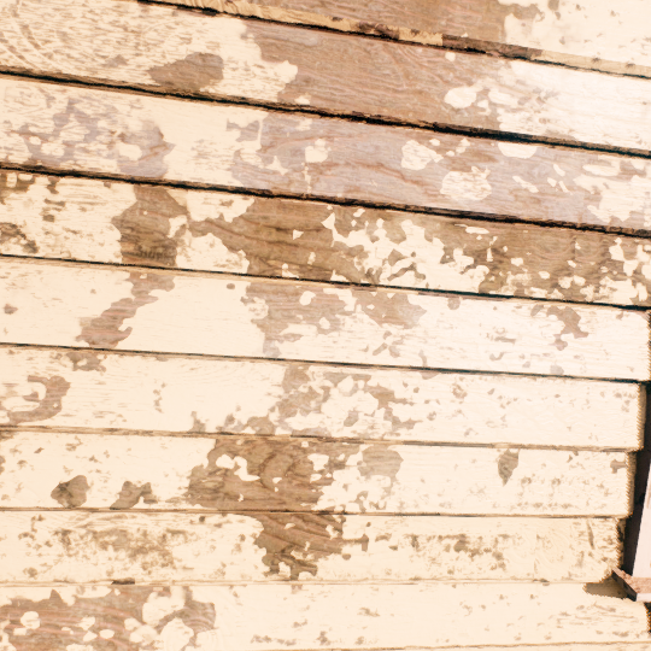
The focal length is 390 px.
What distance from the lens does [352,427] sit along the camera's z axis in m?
1.07

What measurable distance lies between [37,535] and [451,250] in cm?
133

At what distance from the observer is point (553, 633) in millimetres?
1183

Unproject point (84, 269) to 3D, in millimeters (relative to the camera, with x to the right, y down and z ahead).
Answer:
(-598, -142, 999)

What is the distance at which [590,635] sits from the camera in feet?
3.90

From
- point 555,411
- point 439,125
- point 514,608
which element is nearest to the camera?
point 439,125

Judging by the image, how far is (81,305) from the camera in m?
1.00

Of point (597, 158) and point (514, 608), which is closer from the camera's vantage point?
point (597, 158)

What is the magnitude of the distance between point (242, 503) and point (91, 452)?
16.4 inches

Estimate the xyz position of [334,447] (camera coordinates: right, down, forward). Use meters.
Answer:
(0.03, 0.34, 1.09)

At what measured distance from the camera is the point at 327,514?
43.5 inches

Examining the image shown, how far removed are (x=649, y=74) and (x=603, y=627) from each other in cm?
165

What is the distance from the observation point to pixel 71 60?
0.92 meters

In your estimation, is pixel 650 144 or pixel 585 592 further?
pixel 585 592

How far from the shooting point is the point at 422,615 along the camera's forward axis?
3.80 feet

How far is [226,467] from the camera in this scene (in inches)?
42.2

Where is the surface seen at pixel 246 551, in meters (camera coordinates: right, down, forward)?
(-0.22, 0.63, 1.10)

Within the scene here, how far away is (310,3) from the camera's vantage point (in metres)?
0.93

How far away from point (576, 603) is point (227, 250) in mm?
1497

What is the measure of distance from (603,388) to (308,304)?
91 centimetres

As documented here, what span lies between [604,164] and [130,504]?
1.59 m

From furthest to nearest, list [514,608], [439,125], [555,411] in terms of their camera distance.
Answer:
[514,608], [555,411], [439,125]

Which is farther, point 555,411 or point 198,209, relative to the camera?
point 555,411
